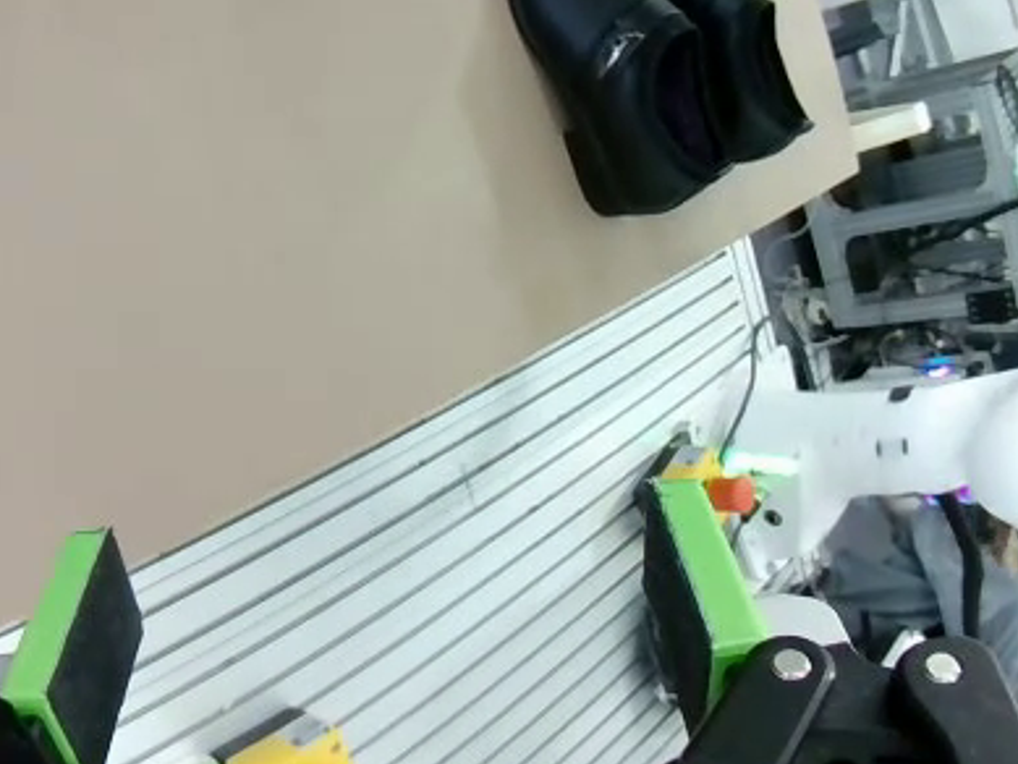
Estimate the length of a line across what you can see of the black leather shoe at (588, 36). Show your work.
Real size ≈ 10.2 cm
Endpoints: (535, 58), (669, 5)
Apparent size = √((669 - 535)² + (58 - 5)²) = 144 px
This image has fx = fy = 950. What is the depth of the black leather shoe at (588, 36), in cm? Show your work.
Depth = focal length · real size / apparent size = 950 · 10.2 / 144 = 67.3 cm
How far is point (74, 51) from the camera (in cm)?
44.8
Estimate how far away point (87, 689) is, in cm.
11.7
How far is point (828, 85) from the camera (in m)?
0.981
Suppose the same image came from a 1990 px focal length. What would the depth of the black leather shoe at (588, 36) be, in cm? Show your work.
Depth = focal length · real size / apparent size = 1990 · 10.2 / 144 = 141.0 cm
